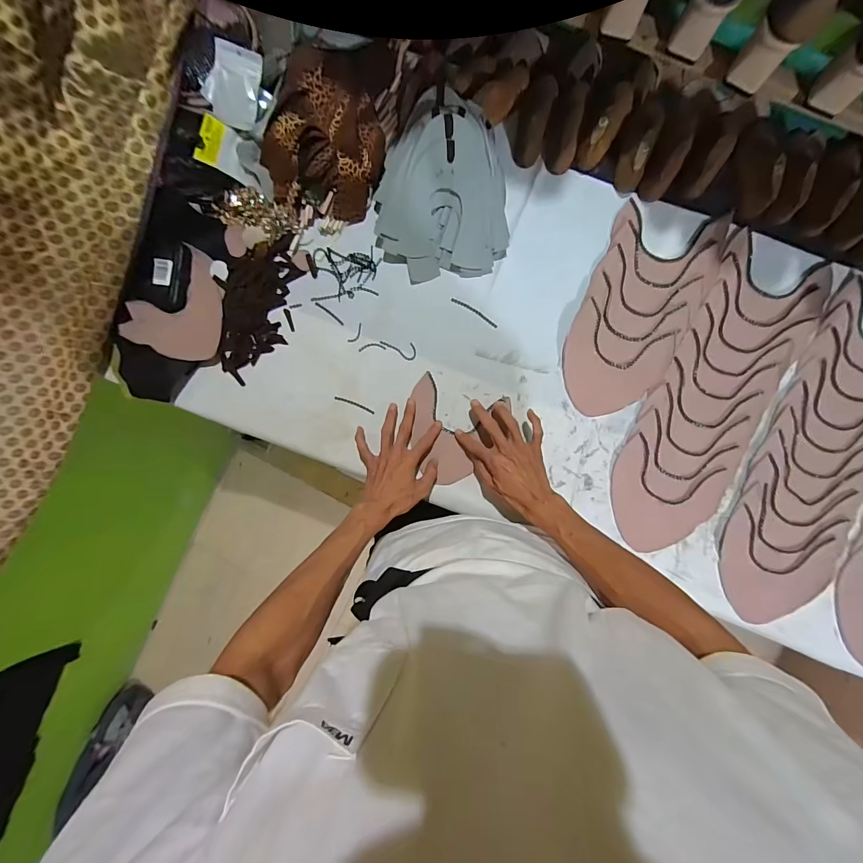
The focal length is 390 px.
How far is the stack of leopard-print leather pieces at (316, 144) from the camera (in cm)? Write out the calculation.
Edges: (328, 50), (329, 217)
Real size ~ 26.2 cm
Apparent size = sqrt((329 - 328)**2 + (217 - 50)**2) = 167 px
Distance = focal length * real size / apparent size = 390 * 26.2 / 167 = 61.2 cm
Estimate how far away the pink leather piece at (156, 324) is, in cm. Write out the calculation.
Edges: (190, 246), (190, 362)
Real size ~ 19.1 cm
Apparent size = 362 - 246 = 116 px
Distance = focal length * real size / apparent size = 390 * 19.1 / 116 = 64.2 cm
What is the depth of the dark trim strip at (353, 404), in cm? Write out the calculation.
Edges: (334, 396), (375, 412)
Real size ~ 7.2 cm
Apparent size = sqrt((375 - 334)**2 + (412 - 396)**2) = 44 px
Distance = focal length * real size / apparent size = 390 * 7.2 / 44 = 63.8 cm
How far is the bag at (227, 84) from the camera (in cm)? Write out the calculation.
Edges: (245, 48), (224, 124)
Real size ~ 12.1 cm
Apparent size = sqrt((245 - 224)**2 + (124 - 48)**2) = 79 px
Distance = focal length * real size / apparent size = 390 * 12.1 / 79 = 59.7 cm
